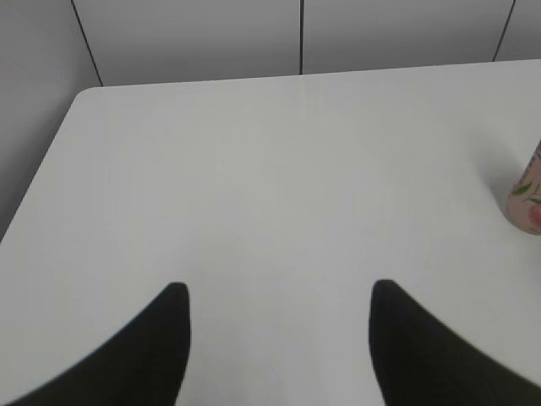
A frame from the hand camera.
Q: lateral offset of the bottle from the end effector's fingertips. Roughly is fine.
11 inches to the right
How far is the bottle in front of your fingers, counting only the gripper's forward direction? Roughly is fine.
13 inches
